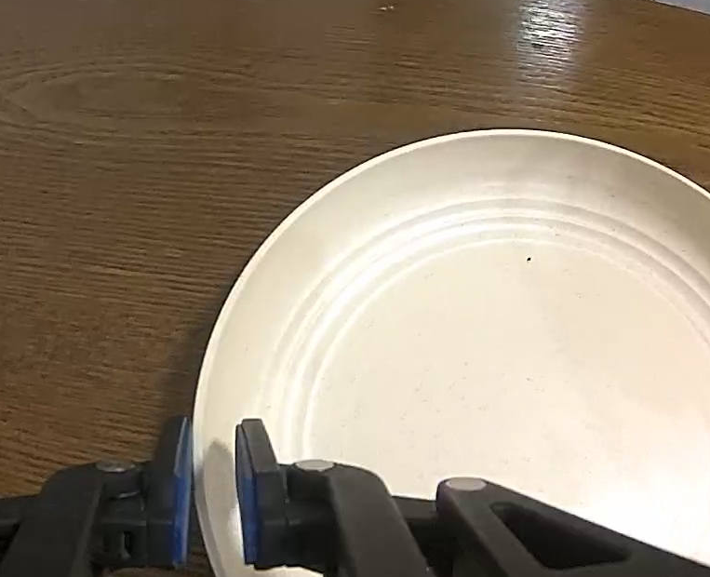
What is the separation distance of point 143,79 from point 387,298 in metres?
0.149

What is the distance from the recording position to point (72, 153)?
0.255m

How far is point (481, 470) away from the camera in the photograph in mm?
195

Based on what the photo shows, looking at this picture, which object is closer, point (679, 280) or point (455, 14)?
point (679, 280)

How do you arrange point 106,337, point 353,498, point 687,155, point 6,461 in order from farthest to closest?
point 687,155, point 106,337, point 6,461, point 353,498

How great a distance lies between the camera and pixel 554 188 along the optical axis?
23.6 centimetres

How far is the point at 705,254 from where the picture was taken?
0.225m

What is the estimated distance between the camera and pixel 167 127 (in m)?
0.265

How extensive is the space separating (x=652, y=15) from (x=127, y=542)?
364 mm

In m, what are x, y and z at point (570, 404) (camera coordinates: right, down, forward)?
(0.068, 0.036, 0.208)

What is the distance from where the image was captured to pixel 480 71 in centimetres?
29.6

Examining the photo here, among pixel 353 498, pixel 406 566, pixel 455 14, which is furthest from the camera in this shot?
pixel 455 14

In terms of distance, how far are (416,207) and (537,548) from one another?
15.4 cm

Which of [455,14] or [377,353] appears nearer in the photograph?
[377,353]

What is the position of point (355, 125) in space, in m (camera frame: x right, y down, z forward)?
(0.001, -0.064, 0.271)

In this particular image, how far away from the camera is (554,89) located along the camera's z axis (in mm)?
293

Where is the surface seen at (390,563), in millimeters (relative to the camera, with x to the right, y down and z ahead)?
(5, 32, 77)

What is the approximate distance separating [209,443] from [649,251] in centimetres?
16.4

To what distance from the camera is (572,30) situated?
1.048ft

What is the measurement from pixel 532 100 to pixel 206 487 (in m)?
0.214

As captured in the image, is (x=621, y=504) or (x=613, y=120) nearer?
(x=621, y=504)

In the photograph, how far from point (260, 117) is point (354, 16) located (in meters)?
0.083

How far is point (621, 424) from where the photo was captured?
0.673 feet
